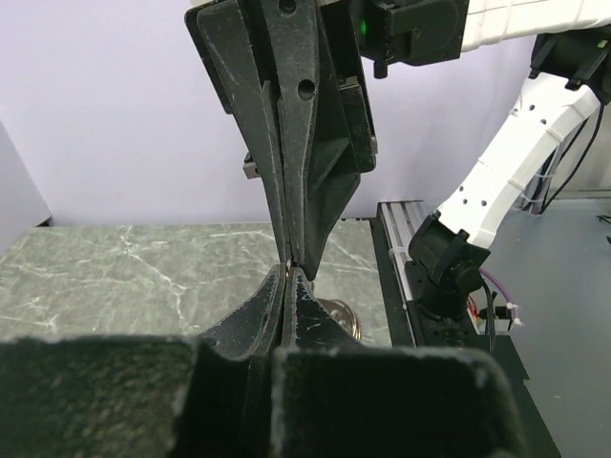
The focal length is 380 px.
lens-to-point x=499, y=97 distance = 654 millimeters
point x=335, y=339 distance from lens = 79 millimeters
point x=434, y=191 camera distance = 768 millimeters
